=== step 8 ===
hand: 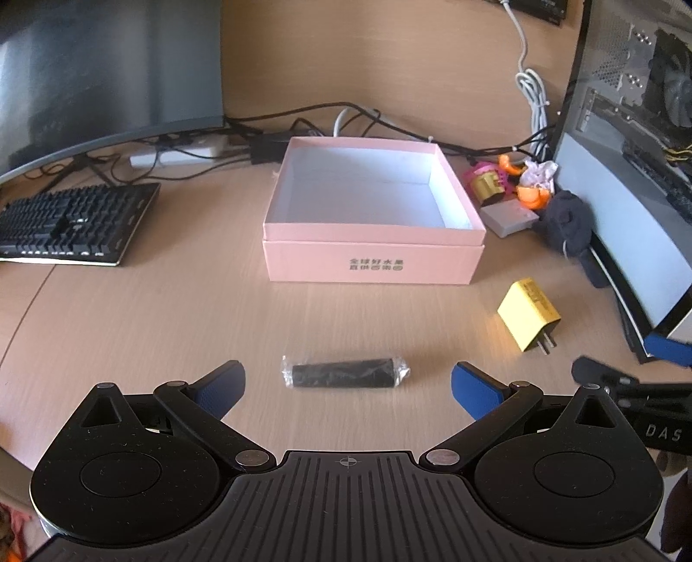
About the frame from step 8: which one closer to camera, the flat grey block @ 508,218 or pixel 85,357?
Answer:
pixel 85,357
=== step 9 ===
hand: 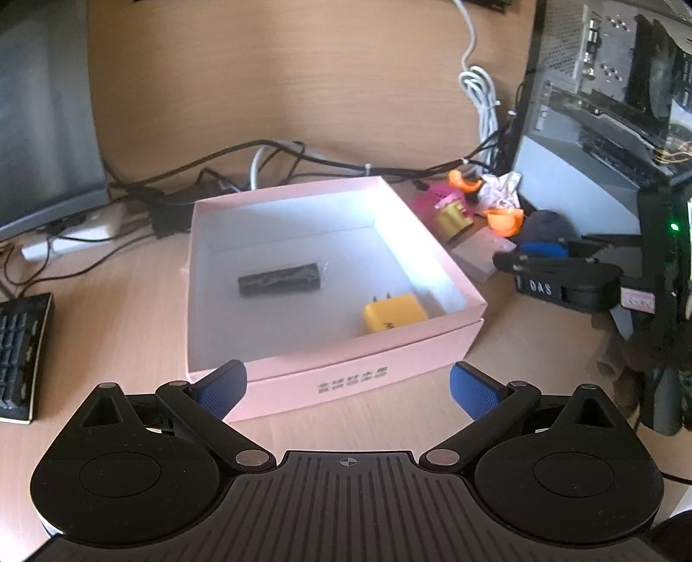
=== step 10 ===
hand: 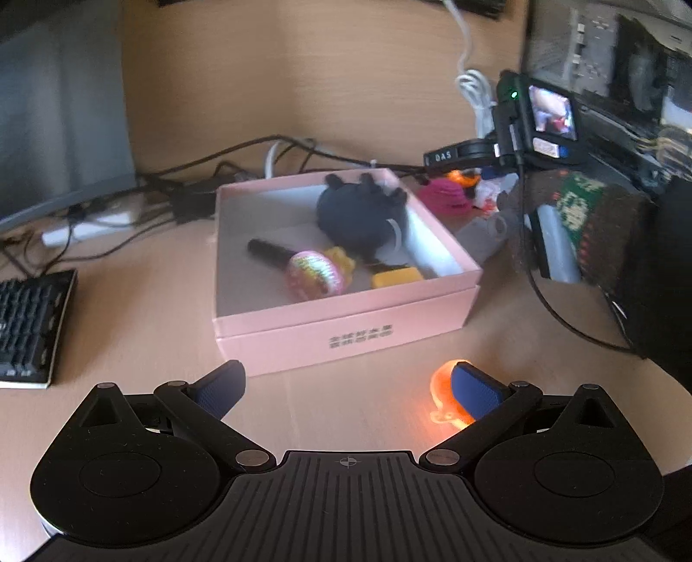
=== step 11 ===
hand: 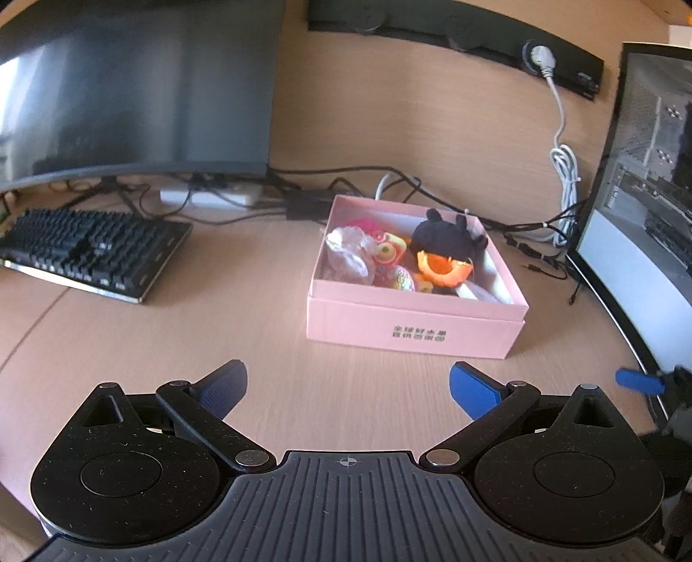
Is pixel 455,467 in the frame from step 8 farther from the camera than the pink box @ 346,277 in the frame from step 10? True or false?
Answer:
false
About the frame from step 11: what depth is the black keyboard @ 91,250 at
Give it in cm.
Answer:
32.0cm
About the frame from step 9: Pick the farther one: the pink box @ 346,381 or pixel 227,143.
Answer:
pixel 227,143
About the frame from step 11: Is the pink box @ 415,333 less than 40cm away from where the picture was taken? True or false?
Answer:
true
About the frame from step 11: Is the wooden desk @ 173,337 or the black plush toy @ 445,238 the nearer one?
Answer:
the wooden desk
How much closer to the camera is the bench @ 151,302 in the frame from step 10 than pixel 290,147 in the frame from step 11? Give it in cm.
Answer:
22.2cm
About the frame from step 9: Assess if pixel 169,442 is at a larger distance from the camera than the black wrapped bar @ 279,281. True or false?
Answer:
false
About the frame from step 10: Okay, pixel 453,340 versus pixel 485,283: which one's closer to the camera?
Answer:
pixel 453,340
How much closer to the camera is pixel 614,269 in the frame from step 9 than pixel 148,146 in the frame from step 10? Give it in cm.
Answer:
21.9cm
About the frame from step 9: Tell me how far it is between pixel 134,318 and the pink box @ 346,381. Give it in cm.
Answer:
21.6cm
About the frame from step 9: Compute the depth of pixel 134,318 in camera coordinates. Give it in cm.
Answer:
26.5cm
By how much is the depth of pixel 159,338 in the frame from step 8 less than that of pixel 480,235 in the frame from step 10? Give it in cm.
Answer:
9.9cm
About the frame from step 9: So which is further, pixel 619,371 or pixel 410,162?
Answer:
pixel 410,162
